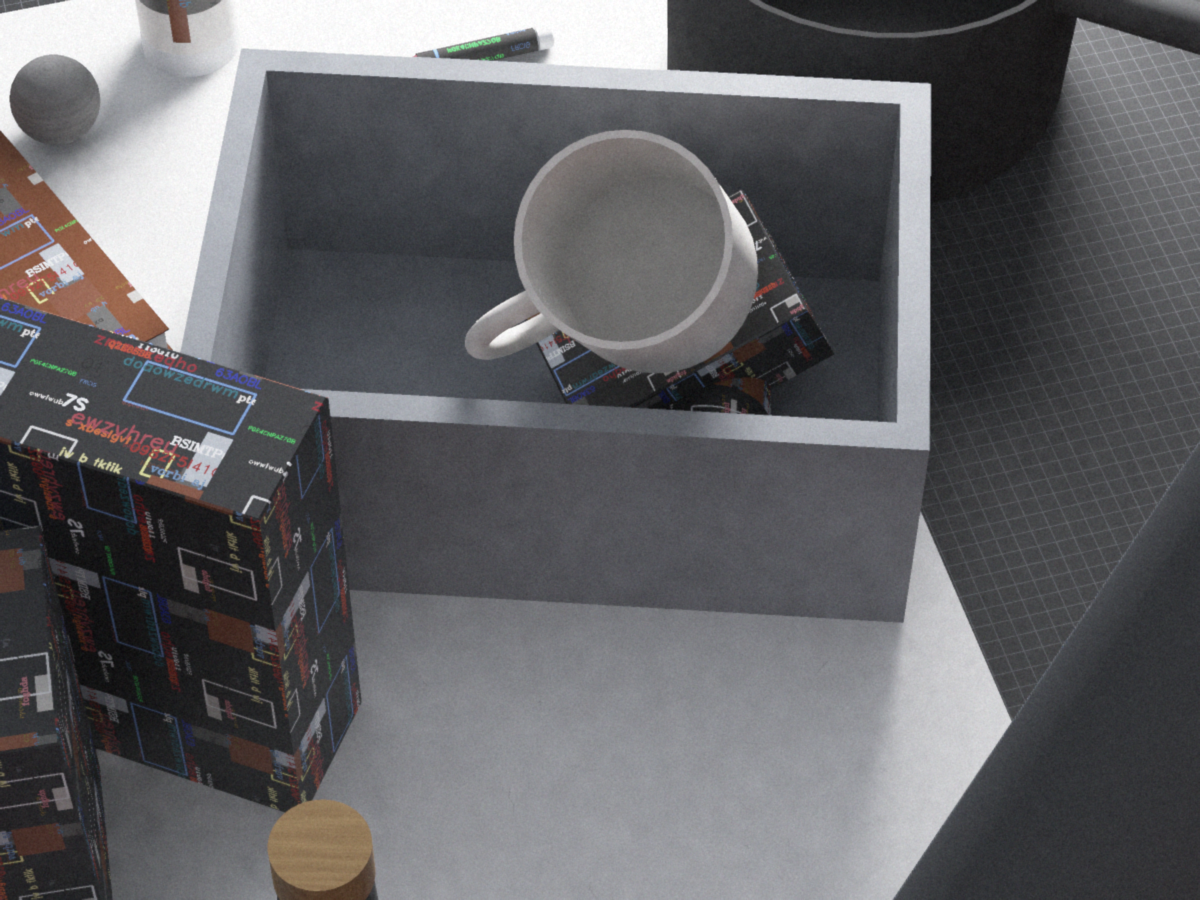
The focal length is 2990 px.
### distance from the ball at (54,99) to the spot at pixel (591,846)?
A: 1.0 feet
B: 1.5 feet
B

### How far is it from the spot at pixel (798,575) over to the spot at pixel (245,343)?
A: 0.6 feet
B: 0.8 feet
B

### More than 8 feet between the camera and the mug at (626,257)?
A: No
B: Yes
A

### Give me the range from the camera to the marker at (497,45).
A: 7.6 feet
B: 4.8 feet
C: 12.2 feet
B

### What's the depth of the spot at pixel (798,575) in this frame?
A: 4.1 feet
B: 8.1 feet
A

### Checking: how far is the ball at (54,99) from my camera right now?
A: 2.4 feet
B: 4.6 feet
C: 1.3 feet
B

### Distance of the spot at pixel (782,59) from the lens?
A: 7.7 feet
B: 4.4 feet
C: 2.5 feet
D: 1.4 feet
B

